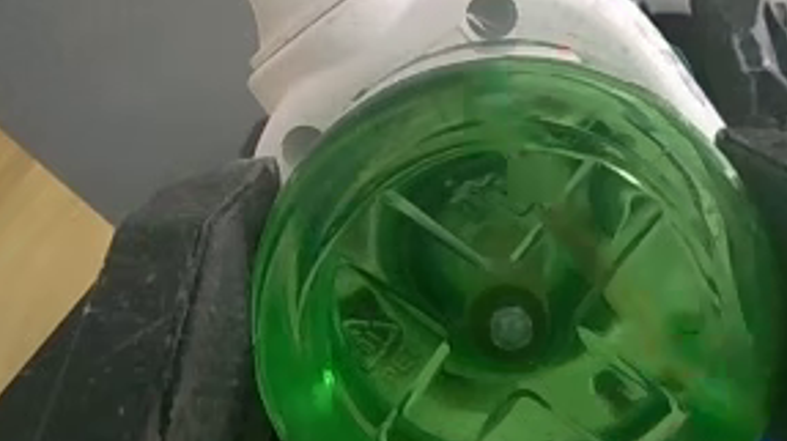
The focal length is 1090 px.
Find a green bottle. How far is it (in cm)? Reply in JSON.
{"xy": [519, 286], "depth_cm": 8.8}
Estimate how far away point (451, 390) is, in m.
0.088
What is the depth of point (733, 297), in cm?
8.4
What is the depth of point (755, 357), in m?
0.084
